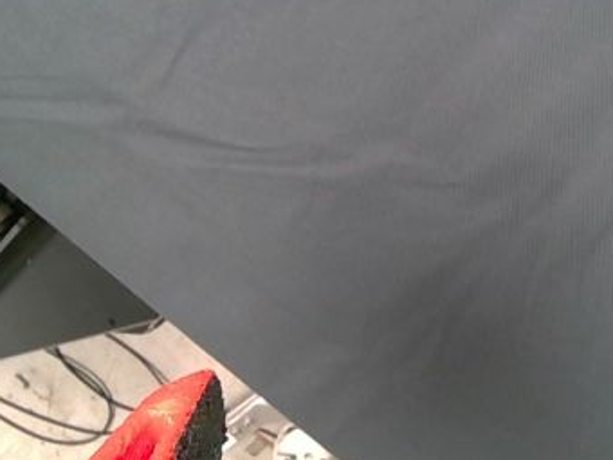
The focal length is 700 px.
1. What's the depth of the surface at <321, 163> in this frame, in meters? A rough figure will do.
around 0.29 m
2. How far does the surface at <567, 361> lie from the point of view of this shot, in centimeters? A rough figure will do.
around 31 cm
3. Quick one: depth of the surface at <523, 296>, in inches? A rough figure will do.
around 12 in
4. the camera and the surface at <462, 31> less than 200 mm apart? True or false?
false
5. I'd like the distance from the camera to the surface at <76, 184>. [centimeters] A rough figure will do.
around 30 cm
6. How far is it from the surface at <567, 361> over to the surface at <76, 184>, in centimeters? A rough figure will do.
around 23 cm
